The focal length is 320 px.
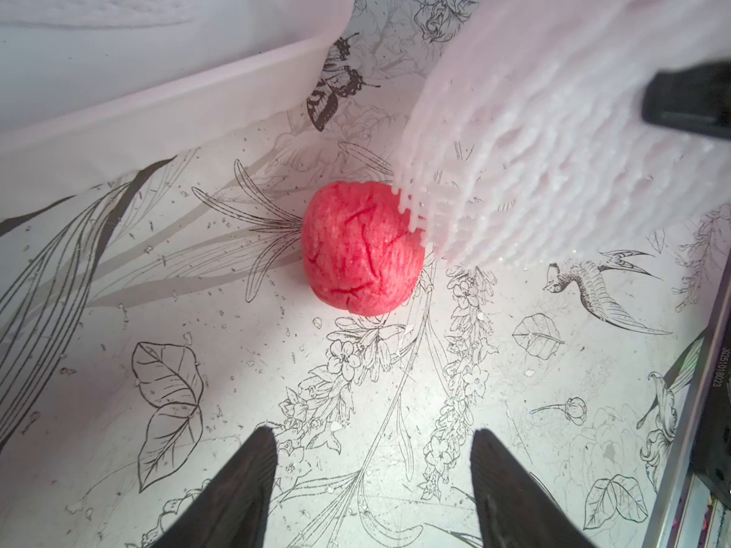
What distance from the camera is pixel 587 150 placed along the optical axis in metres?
0.08

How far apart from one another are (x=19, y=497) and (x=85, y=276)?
9.4 cm

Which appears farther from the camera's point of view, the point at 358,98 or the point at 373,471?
the point at 358,98

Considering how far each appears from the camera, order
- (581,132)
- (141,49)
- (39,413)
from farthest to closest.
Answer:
(141,49) → (39,413) → (581,132)

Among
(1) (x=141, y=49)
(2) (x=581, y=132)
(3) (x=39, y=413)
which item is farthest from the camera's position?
(1) (x=141, y=49)

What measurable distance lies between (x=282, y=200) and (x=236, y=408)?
11.8cm

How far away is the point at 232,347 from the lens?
7.23 inches

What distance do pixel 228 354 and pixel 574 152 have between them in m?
0.18

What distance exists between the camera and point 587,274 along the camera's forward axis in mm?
276

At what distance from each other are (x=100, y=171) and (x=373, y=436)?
19.8cm

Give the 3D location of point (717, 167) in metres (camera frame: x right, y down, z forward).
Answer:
(0.095, -0.027, 0.082)

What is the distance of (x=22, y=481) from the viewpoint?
0.15 m

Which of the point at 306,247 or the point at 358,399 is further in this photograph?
the point at 358,399

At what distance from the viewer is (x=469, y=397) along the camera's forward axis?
22.0 centimetres

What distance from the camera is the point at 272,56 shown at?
151mm

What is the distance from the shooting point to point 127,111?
0.424 feet

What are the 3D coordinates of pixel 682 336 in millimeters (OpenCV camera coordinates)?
(302, 56, 296)

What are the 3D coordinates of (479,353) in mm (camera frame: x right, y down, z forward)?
(82, 53, 229)

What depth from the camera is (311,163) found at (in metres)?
0.22

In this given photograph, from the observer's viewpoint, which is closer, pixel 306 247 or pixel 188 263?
pixel 306 247

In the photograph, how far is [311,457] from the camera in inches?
7.27

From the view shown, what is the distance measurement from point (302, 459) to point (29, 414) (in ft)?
0.42

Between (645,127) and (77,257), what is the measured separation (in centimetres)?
23.9
